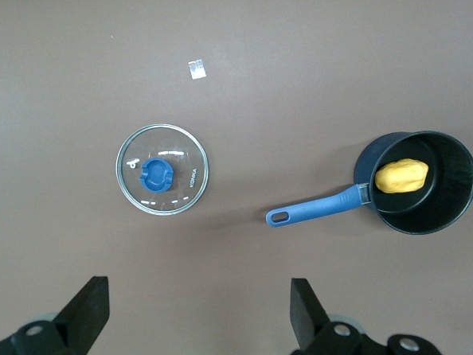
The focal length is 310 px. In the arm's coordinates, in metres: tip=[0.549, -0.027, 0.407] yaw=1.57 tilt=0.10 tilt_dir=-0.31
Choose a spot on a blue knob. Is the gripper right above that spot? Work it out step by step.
Blue knob: at (157, 175)
Spot straight below the gripper: (222, 158)
Offset right in the image ≈ -0.111 m
Offset up in the image ≈ -0.019 m
Image right, in the arm's axes = (cos(yaw), sin(yaw)) = (cos(1.57), sin(1.57)) = (0.001, 1.000)
Image up, in the arm's axes = (-sin(yaw), cos(yaw)) = (-1.000, 0.001)
Move = offset right · image right + offset up · image up = -0.111 · (0.001, 1.000) + (-0.019) · (-1.000, 0.001) = (0.019, -0.111) m
Goal = tip + move = (0.549, -0.027) + (0.019, -0.111) = (0.568, -0.138) m
Length of the move = √(0.019² + (-0.111)²) = 0.113 m
Lined up (within 0.02 m)? 0.113 ≥ 0.02, so no
